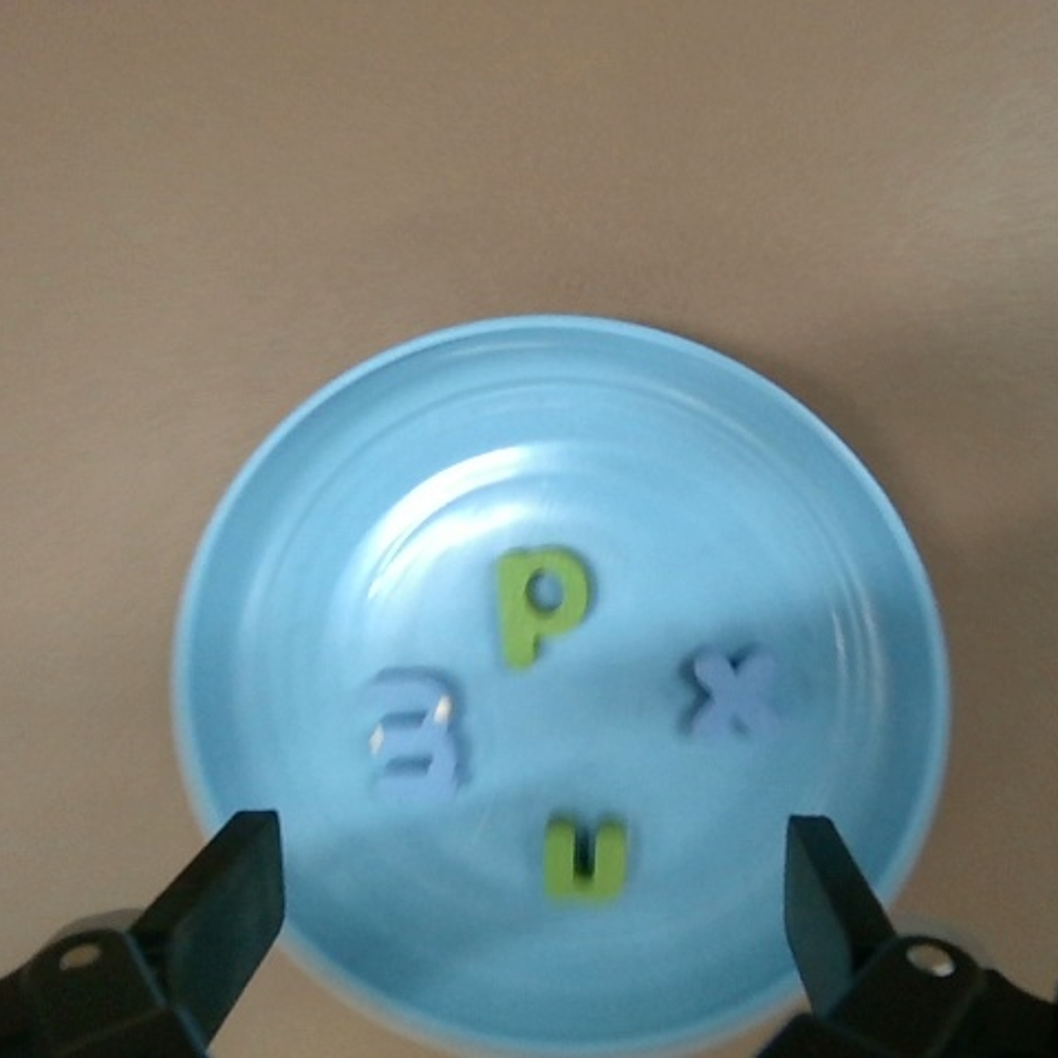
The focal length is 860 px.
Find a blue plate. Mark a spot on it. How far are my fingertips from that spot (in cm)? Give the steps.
Where the fingertips would meet: pixel (533, 861), depth ≈ 16.4 cm
Blue plate: pixel (552, 585), depth ≈ 23.7 cm
Forward = object depth − fingertip depth = 23.7 − 16.4 = 7.3 cm
Right of the fingertips ≈ 0.1 cm
Down from the fingertips ≈ -4.9 cm
Total distance = √(forward² + right² + down²) = √(7.3² + 0.1² + (-4.9)²) = 8.8 cm
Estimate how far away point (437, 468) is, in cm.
23.4
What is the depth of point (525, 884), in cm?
25.1
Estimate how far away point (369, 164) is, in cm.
23.1
